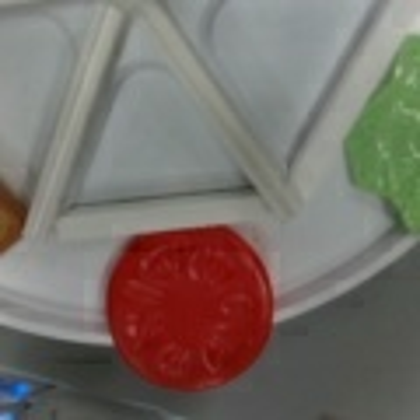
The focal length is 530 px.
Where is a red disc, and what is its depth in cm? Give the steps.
Position in the image: (187, 306)
Endpoints: (110, 309), (271, 309)
Span in the image = 271 - 110 = 161 px
Physical span ~ 6.2 cm
Depth = focal length * physical span / span in the image = 530 * 6.2 / 161 = 20.4 cm
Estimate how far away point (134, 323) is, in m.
0.206
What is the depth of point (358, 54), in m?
0.170
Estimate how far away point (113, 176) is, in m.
0.193
